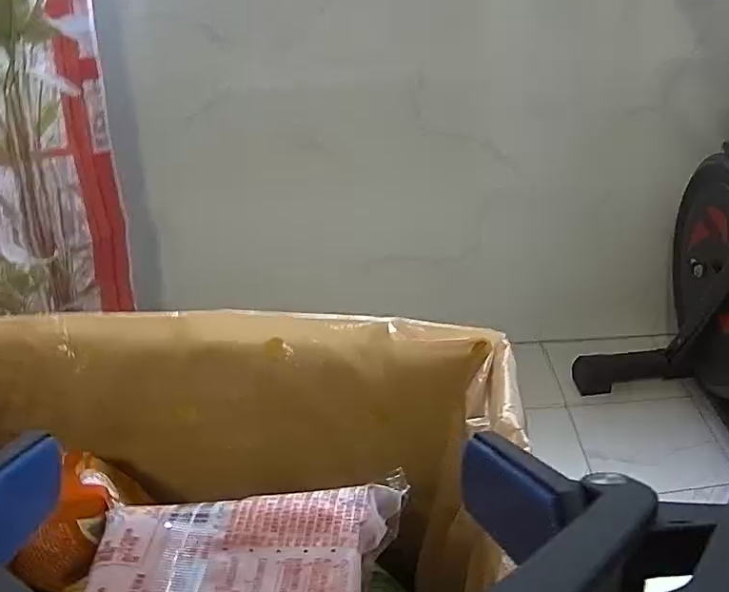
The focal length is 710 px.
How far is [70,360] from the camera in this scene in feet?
1.053

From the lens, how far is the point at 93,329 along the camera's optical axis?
1.045 feet

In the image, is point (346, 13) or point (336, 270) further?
point (336, 270)

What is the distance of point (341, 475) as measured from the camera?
0.312m

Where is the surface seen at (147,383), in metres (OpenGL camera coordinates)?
(-0.100, -0.041, -0.318)

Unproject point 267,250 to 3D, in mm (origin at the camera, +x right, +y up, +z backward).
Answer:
(-224, 105, -1643)

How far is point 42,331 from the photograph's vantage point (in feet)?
1.054

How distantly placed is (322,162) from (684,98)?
85.5 cm

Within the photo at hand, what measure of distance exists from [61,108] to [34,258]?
29.6 cm

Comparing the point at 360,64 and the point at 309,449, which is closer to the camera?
the point at 309,449

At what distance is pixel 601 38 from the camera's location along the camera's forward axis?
144.0 cm

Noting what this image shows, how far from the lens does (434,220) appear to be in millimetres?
1613

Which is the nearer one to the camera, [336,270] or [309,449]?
[309,449]

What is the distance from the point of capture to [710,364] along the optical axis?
1.381 m

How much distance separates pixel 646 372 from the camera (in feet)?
5.147

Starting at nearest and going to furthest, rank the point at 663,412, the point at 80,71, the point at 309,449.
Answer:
the point at 309,449
the point at 80,71
the point at 663,412

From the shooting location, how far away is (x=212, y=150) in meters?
1.547

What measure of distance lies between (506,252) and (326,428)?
1.387m

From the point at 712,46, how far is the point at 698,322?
0.623m

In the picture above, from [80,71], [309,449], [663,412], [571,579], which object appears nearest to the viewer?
[571,579]

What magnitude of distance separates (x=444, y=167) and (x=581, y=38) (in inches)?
16.76

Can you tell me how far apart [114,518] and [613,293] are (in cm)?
161.8

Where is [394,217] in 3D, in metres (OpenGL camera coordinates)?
(0.069, 0.177, -1.610)
